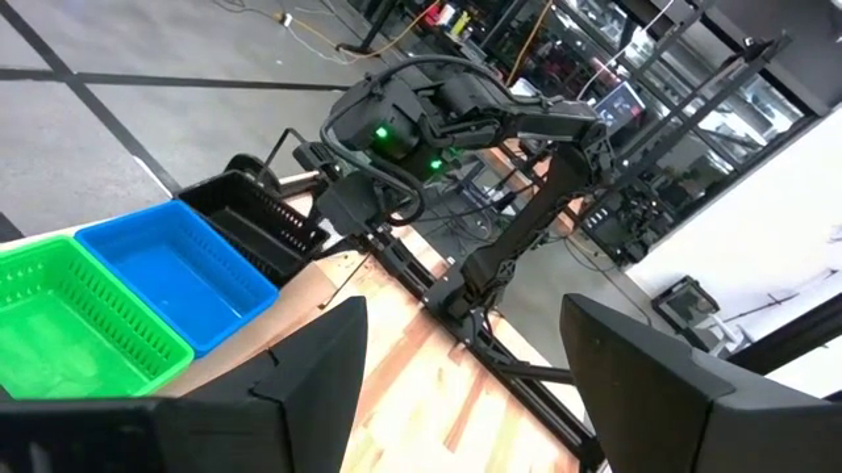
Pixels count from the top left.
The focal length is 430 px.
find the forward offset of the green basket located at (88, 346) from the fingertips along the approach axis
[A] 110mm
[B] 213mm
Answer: B
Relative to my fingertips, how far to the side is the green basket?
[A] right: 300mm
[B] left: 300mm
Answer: B
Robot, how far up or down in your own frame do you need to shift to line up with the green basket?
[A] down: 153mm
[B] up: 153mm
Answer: A
